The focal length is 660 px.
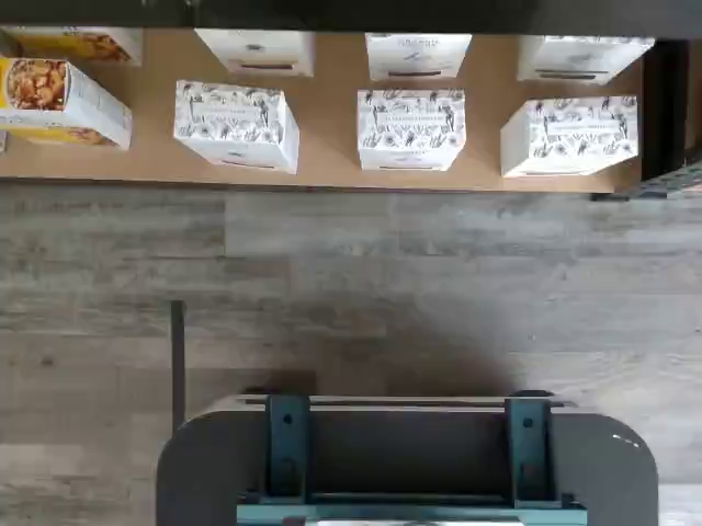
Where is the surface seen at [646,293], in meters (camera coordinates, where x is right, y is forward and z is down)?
(0.422, 0.981, 0.027)

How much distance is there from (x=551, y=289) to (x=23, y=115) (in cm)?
73.3

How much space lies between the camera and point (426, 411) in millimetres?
675

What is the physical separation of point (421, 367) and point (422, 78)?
1.372 feet

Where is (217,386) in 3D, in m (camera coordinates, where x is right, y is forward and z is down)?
(-0.217, 1.006, 0.169)

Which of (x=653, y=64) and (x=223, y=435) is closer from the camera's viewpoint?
(x=223, y=435)

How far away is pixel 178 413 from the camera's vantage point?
100.8 centimetres

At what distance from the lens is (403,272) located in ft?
3.256

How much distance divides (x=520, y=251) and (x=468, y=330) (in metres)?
0.140

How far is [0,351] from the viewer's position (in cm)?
101.6

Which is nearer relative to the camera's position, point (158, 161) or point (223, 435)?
point (223, 435)

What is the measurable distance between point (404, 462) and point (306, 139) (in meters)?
0.467

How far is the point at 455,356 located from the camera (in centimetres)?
99.3

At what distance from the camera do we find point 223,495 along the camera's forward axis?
684mm

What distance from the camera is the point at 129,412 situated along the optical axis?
101.1 centimetres

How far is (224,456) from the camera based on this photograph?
0.681 m

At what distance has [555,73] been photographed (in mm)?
888

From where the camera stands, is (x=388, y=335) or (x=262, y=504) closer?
(x=262, y=504)

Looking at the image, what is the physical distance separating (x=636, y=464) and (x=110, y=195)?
800mm

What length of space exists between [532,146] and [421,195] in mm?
274

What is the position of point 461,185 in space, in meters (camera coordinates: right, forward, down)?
(0.140, 0.920, -0.124)
